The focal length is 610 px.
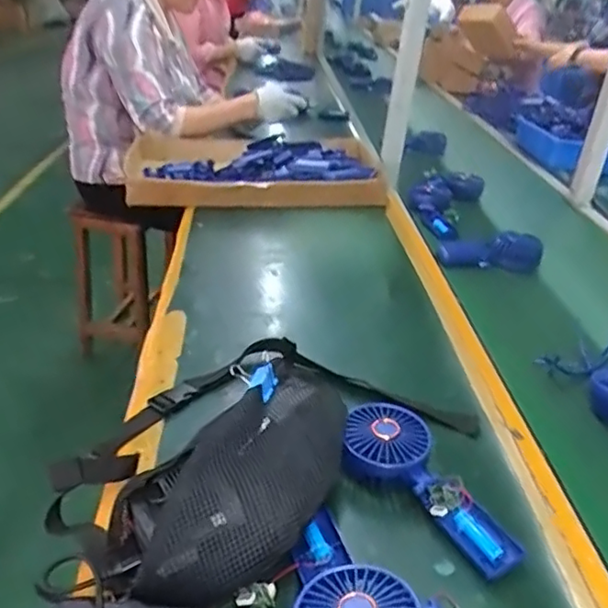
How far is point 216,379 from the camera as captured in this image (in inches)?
27.88

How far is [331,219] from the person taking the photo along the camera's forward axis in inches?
46.79

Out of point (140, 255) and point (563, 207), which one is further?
point (140, 255)

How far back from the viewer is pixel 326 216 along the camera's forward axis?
1.193 meters

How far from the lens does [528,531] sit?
533 mm

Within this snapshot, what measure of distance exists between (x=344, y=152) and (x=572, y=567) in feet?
3.614

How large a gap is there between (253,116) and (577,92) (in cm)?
147.2

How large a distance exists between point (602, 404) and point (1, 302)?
7.497 ft

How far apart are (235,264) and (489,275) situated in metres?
0.443

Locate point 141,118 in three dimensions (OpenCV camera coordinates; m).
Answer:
(-0.391, -0.449, 1.473)

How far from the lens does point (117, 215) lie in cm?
170.8

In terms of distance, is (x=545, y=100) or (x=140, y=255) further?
(x=545, y=100)

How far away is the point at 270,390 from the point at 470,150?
1.291 metres

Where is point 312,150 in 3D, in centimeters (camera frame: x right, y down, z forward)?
(2.0, -35.3, 140.1)

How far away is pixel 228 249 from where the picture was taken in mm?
1085

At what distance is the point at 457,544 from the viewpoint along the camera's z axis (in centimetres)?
52.3

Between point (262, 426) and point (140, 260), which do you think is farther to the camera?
point (140, 260)

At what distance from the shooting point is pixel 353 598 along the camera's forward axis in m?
0.422

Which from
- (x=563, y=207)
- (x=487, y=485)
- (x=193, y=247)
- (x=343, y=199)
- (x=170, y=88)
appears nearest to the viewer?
(x=487, y=485)

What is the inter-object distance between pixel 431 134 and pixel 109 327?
121.1 cm

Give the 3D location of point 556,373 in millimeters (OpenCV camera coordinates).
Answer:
(323, 89, 783)

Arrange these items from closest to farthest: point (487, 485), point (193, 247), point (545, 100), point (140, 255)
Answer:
point (487, 485)
point (193, 247)
point (140, 255)
point (545, 100)

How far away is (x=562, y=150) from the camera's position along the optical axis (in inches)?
64.98
